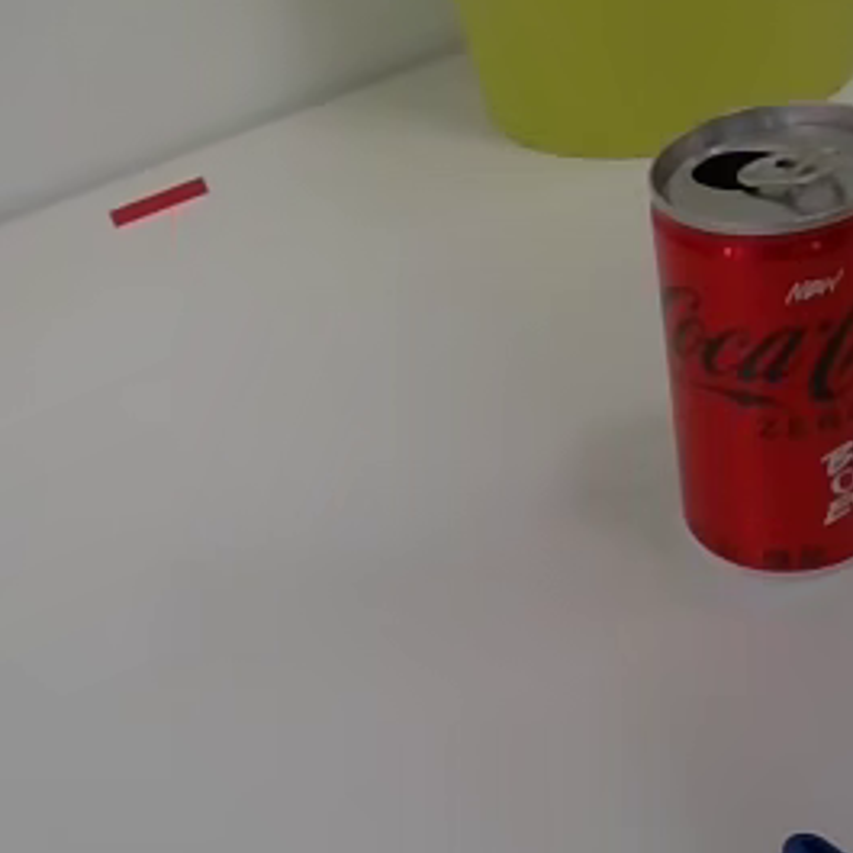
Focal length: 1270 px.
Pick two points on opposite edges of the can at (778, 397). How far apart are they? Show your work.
True size ~ 10.8 cm
Edges: (778, 107), (778, 571)
Size in pixels = 571 - 107 = 464 px
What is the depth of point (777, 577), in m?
0.313
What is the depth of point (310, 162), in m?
0.568
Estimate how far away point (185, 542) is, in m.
0.390
